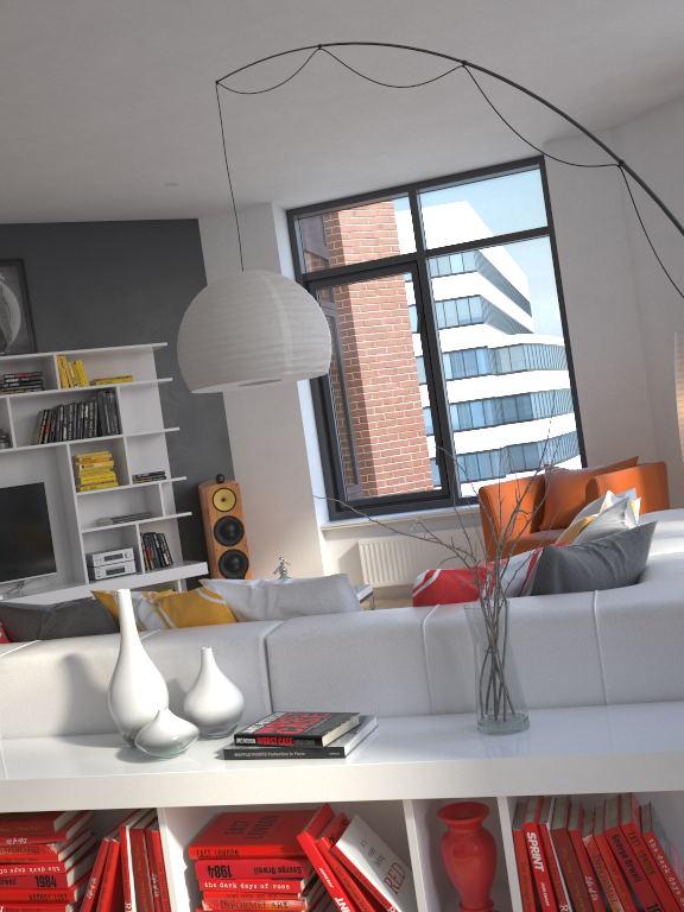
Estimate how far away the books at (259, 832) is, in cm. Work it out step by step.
Edges: (188, 847), (300, 845)
Actual span ≈ 27.4 cm
Apparent span = √((300 − 188)² + (847 − 845)²) = 112 px
Focal length ≈ 1050 px
Distance from the camera = focal length × actual span ÷ apparent span = 1050 × 27.4 ÷ 112 = 256.9 cm
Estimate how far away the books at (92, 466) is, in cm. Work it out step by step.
Edges: (75, 469), (114, 465)
Actual span ≈ 26.8 cm
Apparent span = √((114 − 75)² + (469 − 465)²) = 39 px
Distance from the camera = focal length × actual span ÷ apparent span = 1050 × 26.8 ÷ 39 = 721.5 cm
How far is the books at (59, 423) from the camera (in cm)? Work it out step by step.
Edges: (60, 405), (58, 442)
Actual span ≈ 25.2 cm
Apparent span = √((60 − 58)² + (442 − 405)²) = 37 px
Distance from the camera = focal length × actual span ÷ apparent span = 1050 × 25.2 ÷ 37 = 715.1 cm
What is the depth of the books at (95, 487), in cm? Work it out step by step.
Edges: (78, 489), (117, 483)
Actual span ≈ 27.3 cm
Apparent span = √((117 − 78)² + (489 − 483)²) = 39 px
Distance from the camera = focal length × actual span ÷ apparent span = 1050 × 27.3 ÷ 39 = 735.0 cm
